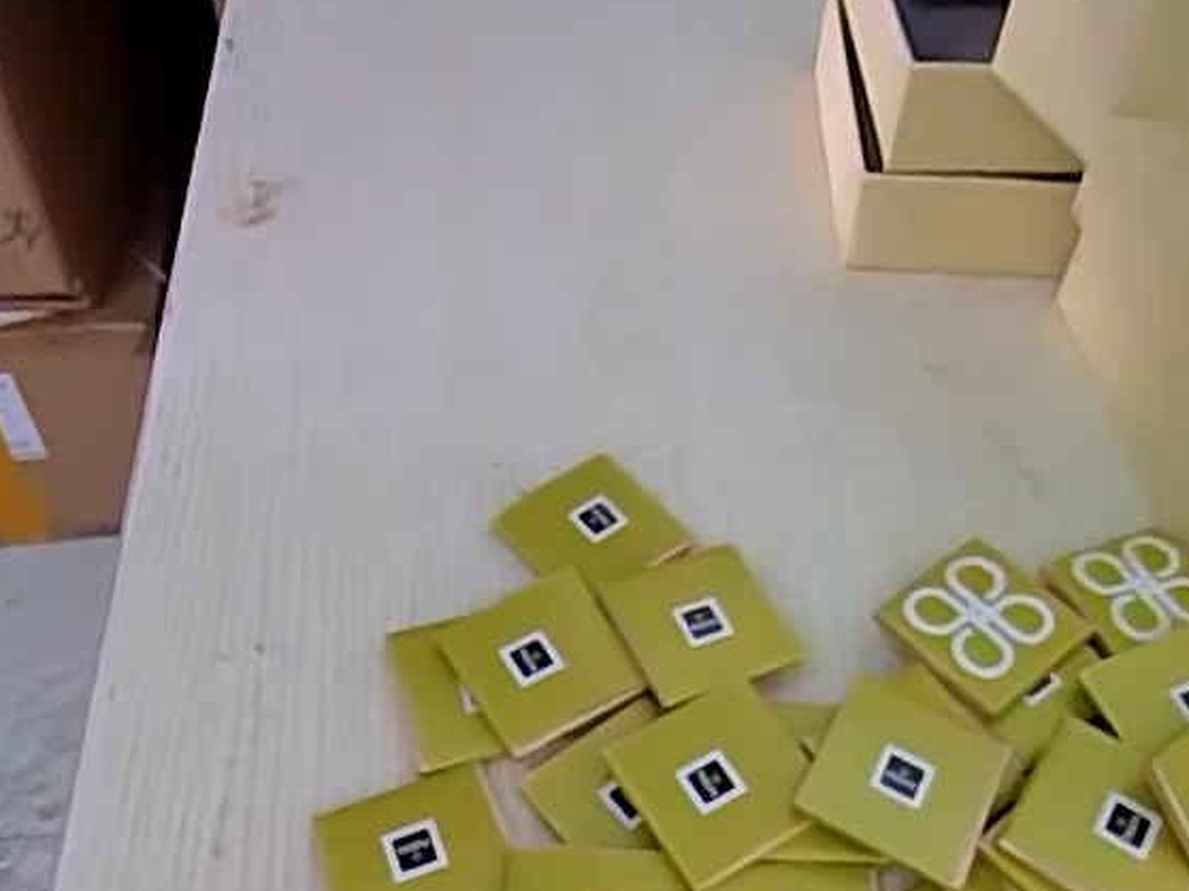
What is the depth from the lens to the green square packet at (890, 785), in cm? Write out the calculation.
Edge pixels: (824, 735), (988, 817)
Actual span parallel to the image plane ≈ 3.8 cm
Span in the image = √((988 - 824)² + (817 - 735)²) = 183 px
Focal length ≈ 1270 px
Depth = focal length · actual span / span in the image = 1270 · 3.8 / 183 = 26.4 cm
